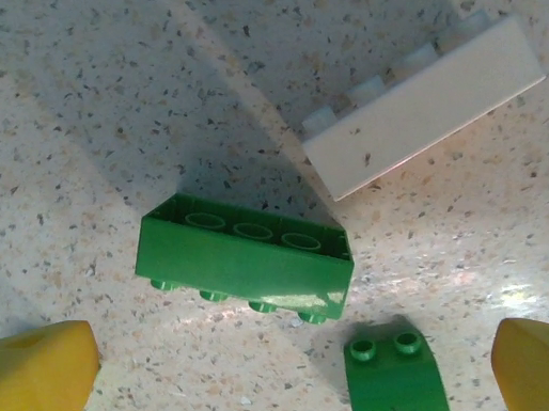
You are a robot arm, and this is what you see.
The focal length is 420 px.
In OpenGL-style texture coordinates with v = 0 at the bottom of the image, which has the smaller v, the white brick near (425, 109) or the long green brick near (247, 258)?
The long green brick

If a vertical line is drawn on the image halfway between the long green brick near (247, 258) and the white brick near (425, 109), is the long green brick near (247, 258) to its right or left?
Left

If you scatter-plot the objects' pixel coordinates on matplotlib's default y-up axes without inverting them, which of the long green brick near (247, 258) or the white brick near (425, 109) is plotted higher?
The long green brick

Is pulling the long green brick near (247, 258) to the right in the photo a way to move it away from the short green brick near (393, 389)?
No

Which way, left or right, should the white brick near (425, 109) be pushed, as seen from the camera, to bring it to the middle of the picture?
Left

